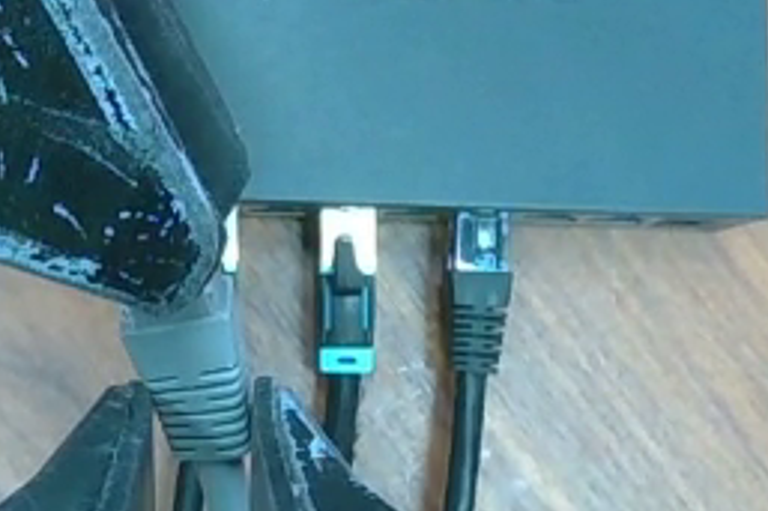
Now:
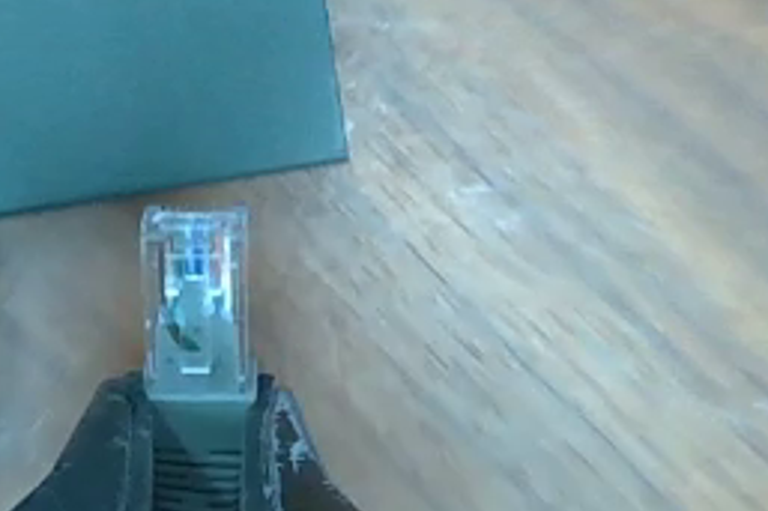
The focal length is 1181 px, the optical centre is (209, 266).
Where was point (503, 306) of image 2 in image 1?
out of view
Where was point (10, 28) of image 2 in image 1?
[606, 112]
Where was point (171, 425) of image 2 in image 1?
moved
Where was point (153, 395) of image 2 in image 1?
moved
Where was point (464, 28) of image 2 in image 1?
out of view
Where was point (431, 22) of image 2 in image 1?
out of view
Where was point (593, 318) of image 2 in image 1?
out of view
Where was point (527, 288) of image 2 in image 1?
out of view
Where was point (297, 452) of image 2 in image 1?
on the gripper
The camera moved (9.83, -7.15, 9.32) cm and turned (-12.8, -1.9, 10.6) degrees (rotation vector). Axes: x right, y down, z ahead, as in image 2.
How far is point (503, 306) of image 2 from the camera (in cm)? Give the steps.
In image 1: out of view, so can't triangulate
Estimated depth: about 15.8 cm
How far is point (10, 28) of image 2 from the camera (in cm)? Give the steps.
In image 1: (606, 112)
Lens distortion: small
Without the rotation = (606, 112) rotated by (12.8, 1.9, -10.6) degrees = (614, -253)
Shift in x = 614 - 10 = 604 px
Pixels from centre = 614 - 209 = 405 px
Depth = (focal length * move right - pixels from centre * move ahead) / shift = (1181 * 9.83 - 405 * 9.32) / 604 = (11609.23 - 3774.6) / 604 = 7834.63 / 604 = 13.0 cm
